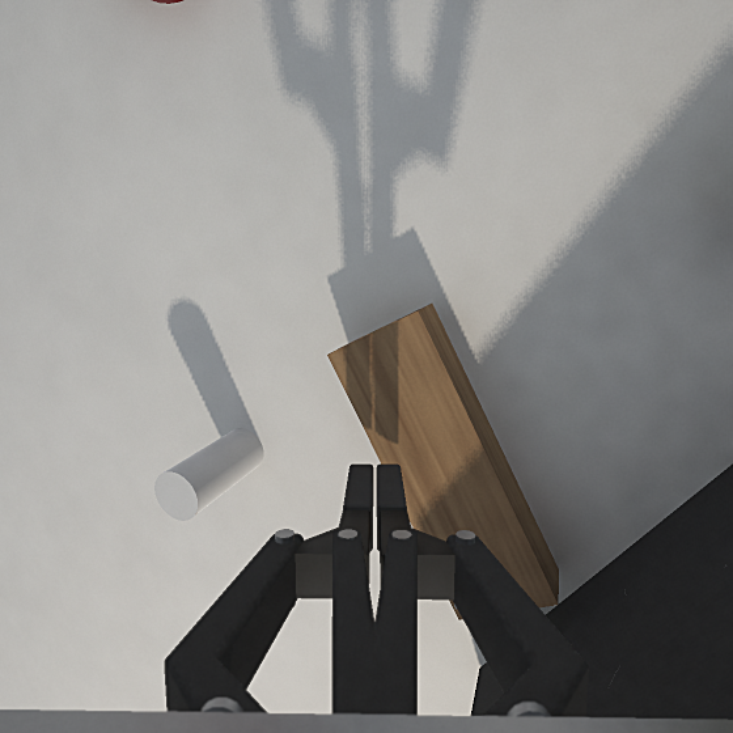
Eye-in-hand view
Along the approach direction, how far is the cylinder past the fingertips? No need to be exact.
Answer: 1 inch
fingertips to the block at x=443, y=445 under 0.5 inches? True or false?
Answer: false
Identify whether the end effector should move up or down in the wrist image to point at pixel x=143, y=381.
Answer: up
